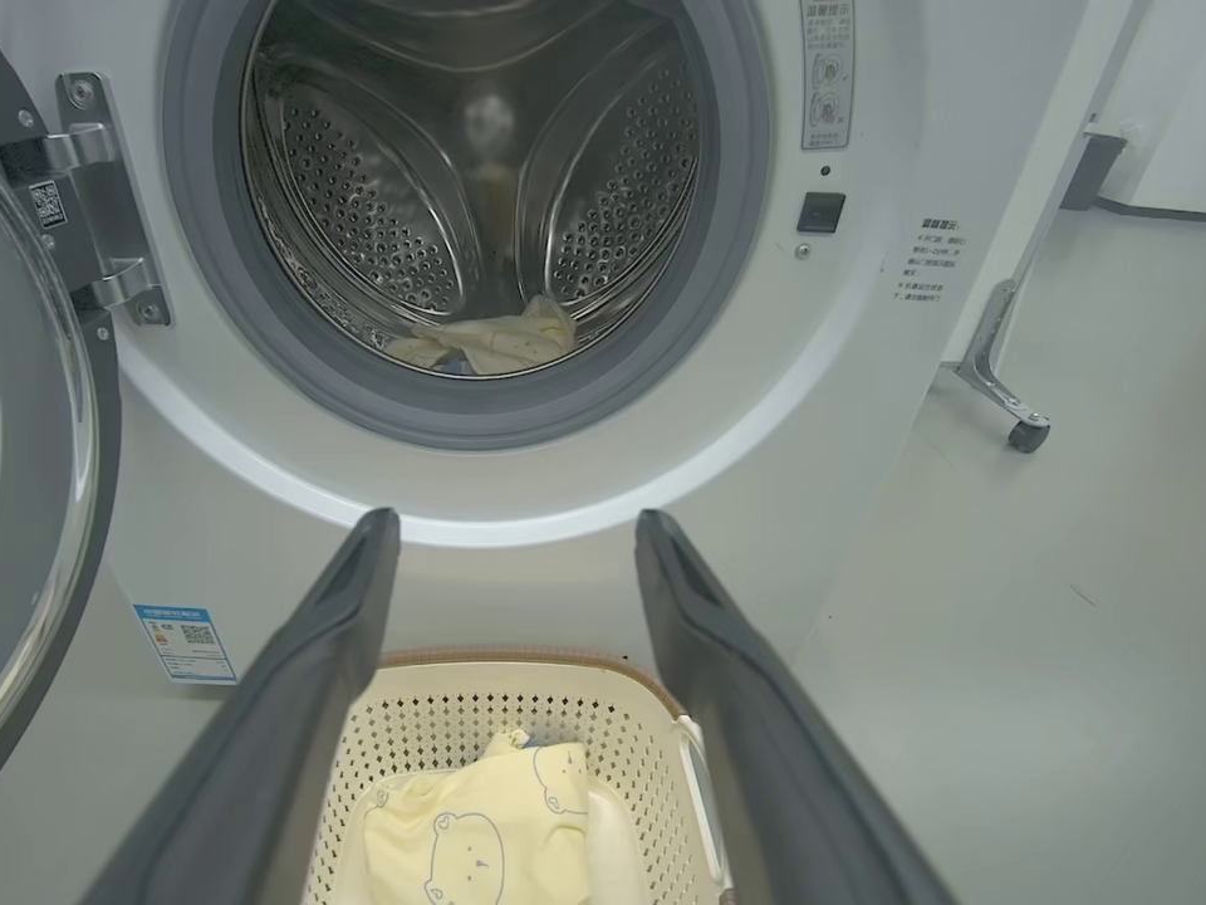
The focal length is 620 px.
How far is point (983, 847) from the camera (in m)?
0.50
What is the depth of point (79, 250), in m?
0.32
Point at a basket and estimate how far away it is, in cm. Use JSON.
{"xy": [442, 699], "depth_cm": 51.2}
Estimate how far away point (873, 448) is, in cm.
40.9
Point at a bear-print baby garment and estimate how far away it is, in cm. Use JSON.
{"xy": [470, 831], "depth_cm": 49.9}
